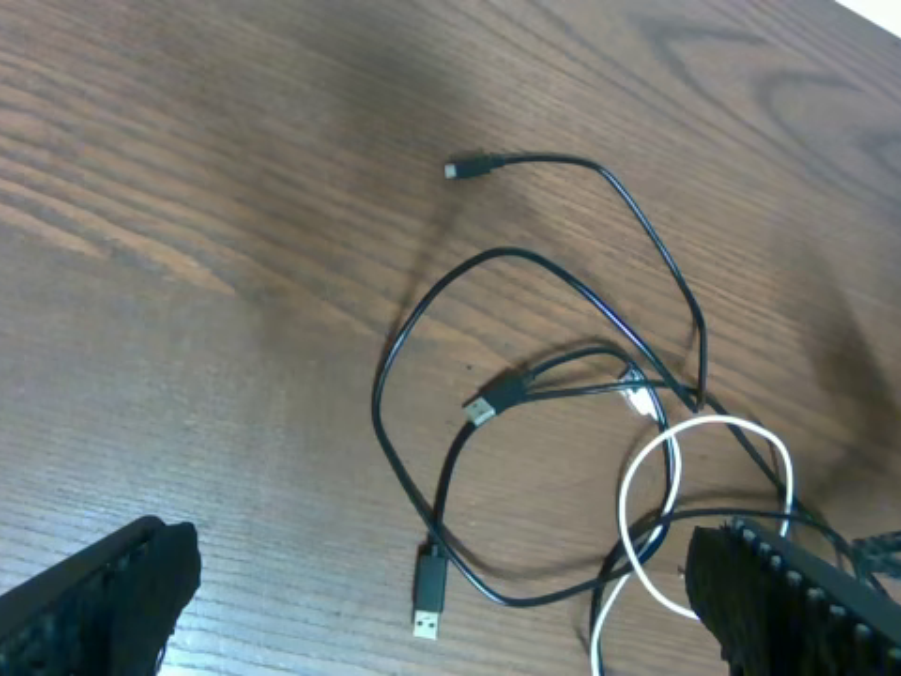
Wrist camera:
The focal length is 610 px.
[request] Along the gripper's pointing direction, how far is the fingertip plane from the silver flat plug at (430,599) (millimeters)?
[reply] Close to 149 millimeters.
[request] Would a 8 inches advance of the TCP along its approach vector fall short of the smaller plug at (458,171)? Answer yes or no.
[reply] Yes.
